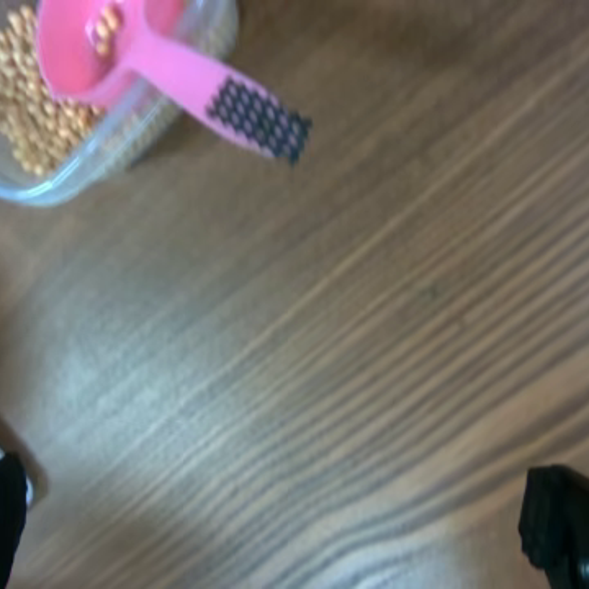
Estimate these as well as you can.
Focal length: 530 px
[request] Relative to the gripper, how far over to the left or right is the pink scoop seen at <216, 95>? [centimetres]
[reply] left by 2.5
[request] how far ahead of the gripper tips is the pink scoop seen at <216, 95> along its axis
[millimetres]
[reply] 134
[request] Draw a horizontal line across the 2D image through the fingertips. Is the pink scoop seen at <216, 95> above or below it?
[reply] above
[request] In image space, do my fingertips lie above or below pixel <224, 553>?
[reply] above
